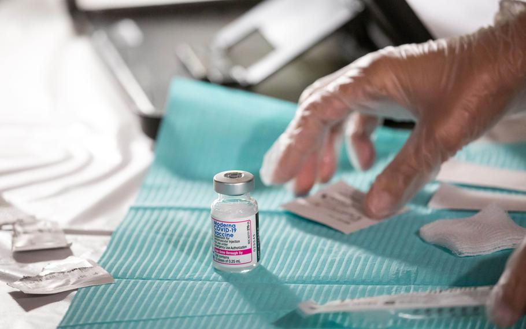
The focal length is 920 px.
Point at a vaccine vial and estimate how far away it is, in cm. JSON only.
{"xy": [235, 222], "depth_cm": 45.1}
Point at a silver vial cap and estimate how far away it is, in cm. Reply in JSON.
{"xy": [233, 182], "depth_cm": 45.6}
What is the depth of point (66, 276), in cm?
45.8
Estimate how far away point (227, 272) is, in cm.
47.0
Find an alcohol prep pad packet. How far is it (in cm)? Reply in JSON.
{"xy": [64, 277], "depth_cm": 45.7}
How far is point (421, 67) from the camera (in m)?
0.52
